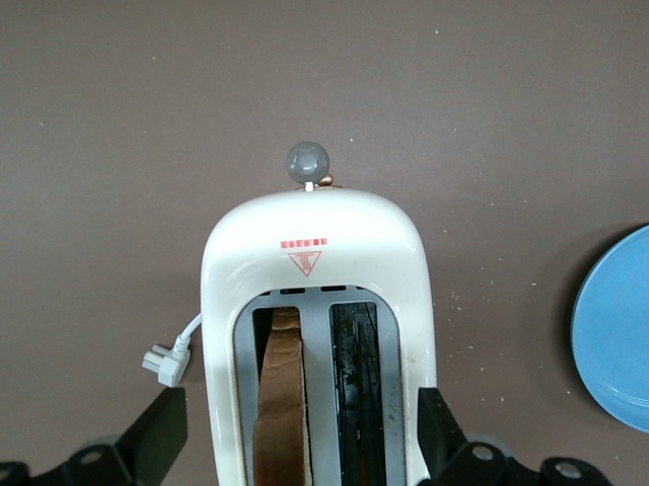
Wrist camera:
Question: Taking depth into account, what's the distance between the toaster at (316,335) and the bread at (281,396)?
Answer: 4.8 cm

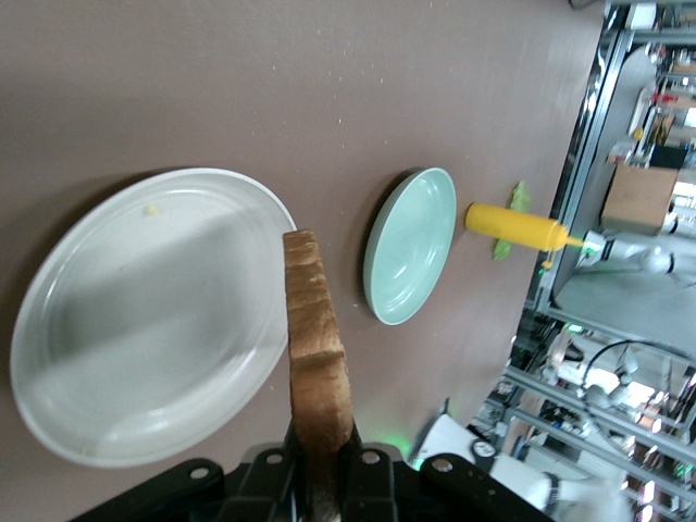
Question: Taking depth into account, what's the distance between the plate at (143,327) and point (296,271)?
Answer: 16.6 cm

